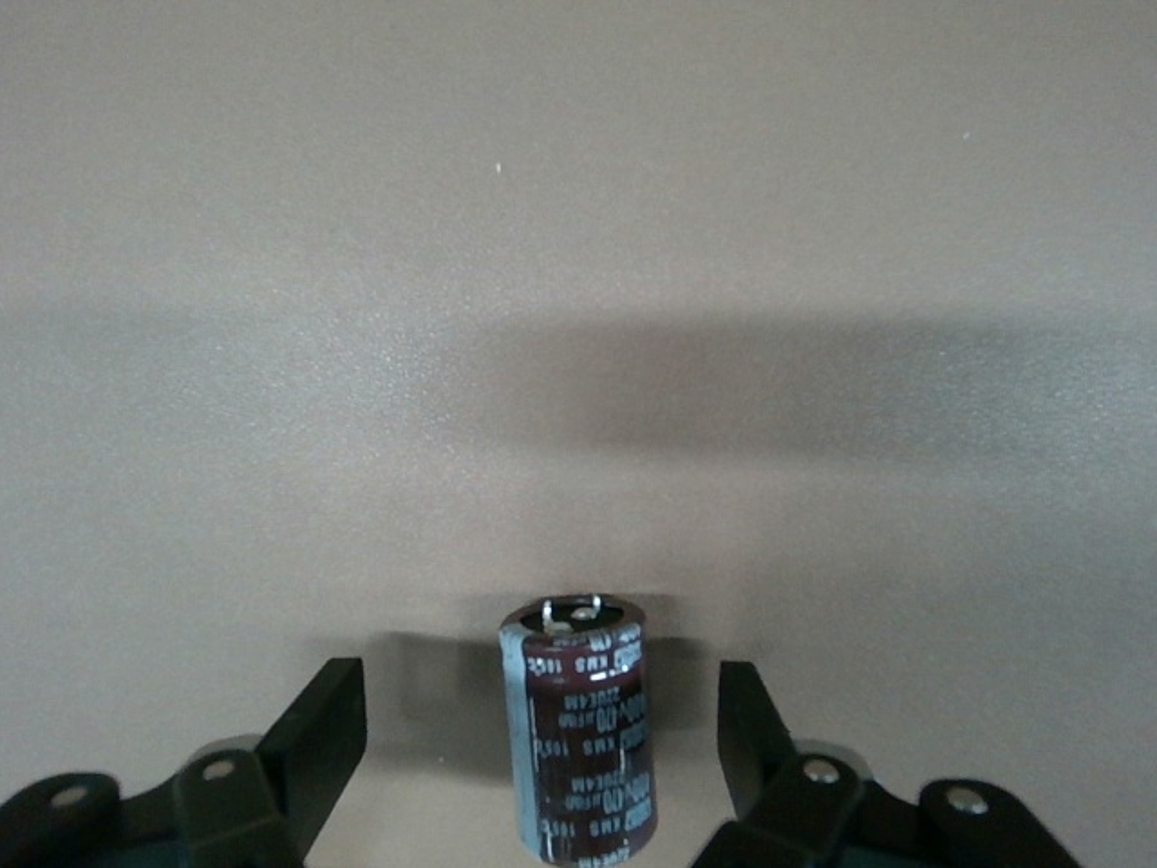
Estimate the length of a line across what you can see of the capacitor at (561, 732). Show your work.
Real span: about 2.7 cm
Edges: (509, 736), (648, 726)
Span in the image = sqrt((648 - 509)^2 + (736 - 726)^2) = 139 px
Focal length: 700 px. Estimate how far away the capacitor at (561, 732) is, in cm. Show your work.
Distance from the camera = focal length * real span / span in the image = 700 * 2.7 / 139 = 13.6 cm
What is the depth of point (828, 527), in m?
0.153
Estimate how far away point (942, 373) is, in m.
0.149
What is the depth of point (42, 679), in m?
0.170
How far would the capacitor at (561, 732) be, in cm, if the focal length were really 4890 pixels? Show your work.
Distance from the camera = focal length * real span / span in the image = 4890 * 2.7 / 139 = 95.0 cm
